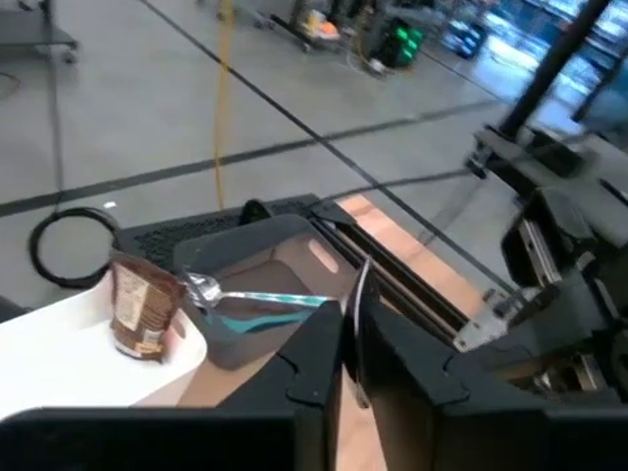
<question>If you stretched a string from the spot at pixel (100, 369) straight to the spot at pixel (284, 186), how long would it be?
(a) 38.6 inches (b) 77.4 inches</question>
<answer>b</answer>
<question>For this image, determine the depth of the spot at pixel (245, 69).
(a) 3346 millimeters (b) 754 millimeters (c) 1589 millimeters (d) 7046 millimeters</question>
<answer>a</answer>
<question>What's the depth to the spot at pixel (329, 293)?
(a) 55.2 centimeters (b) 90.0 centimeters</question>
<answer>a</answer>
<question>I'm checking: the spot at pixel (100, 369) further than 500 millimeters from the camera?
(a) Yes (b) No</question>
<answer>b</answer>
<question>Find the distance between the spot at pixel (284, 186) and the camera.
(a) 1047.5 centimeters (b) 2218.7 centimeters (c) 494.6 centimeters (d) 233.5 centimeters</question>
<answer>d</answer>
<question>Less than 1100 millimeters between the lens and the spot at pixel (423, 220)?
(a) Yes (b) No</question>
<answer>b</answer>
